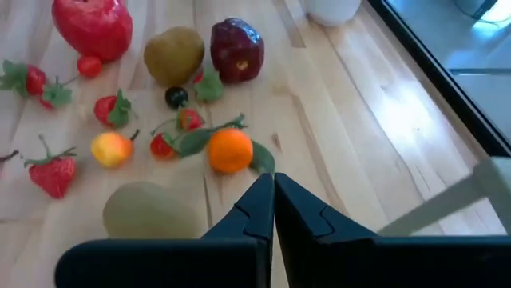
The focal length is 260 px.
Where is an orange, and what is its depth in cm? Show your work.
Location: (229, 145)
Opposite edges: (207, 150), (252, 150)
Span in pixels = 252 - 207 = 45 px
Actual span ~ 4.1 cm
Depth = focal length * actual span / span in pixels = 260 * 4.1 / 45 = 23.7 cm
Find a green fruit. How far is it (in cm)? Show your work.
Location: (144, 215)
Opposite edges: (104, 210), (191, 210)
Span in pixels = 191 - 104 = 87 px
Actual span ~ 6.2 cm
Depth = focal length * actual span / span in pixels = 260 * 6.2 / 87 = 18.5 cm
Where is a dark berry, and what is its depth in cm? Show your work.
Location: (176, 94)
Opposite edges: (165, 98), (188, 98)
Span in pixels = 188 - 165 = 23 px
Actual span ~ 2.4 cm
Depth = focal length * actual span / span in pixels = 260 * 2.4 / 23 = 27.1 cm
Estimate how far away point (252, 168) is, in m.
0.266
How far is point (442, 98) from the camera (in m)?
0.380
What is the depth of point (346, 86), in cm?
36.3
